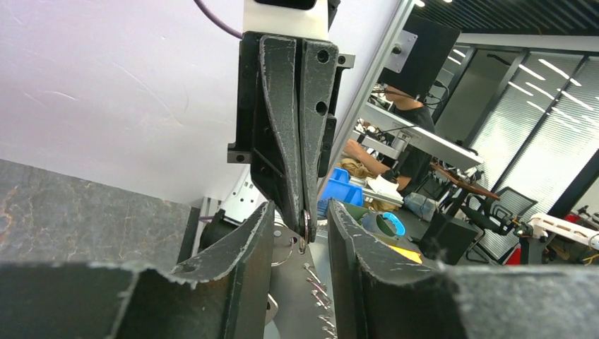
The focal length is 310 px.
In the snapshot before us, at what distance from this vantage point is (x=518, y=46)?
13.603 feet

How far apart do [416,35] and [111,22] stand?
0.781 metres

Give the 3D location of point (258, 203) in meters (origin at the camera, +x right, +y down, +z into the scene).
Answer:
(-0.083, 0.062, 0.561)

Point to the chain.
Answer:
[314,282]

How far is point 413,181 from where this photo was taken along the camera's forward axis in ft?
4.849

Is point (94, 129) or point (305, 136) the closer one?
point (305, 136)

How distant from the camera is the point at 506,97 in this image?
4.240m

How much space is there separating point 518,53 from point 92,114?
5146 millimetres

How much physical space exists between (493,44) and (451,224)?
3074 millimetres

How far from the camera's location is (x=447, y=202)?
378.7cm

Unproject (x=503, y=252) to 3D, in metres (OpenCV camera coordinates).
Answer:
(2.342, 0.971, 3.560)

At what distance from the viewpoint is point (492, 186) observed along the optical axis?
402.0 centimetres

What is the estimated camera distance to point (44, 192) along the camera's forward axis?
0.623 metres

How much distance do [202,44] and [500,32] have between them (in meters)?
5.165

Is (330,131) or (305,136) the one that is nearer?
(305,136)

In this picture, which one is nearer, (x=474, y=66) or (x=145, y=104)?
(x=145, y=104)

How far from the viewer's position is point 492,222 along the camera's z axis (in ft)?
11.161

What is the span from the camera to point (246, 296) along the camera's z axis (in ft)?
0.243
